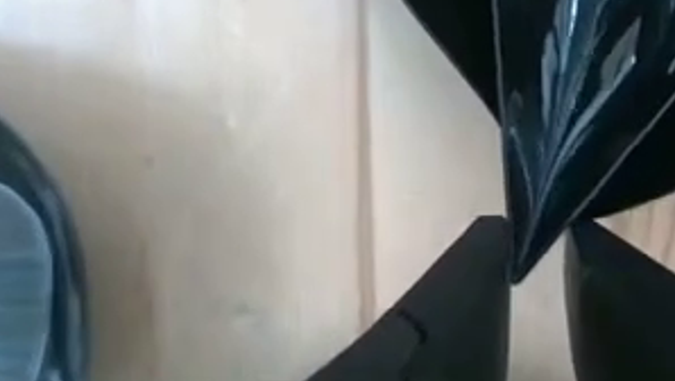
Taking 6cm as the threshold, is point (349, 223) beyond it from the camera? Answer: Yes
What's the distance to point (406, 73) from the camera position? A rough figure will do. Answer: Roughly 14cm.
depth from camera for point (30, 130)
A rough figure will do. Answer: I'd estimate 15cm.
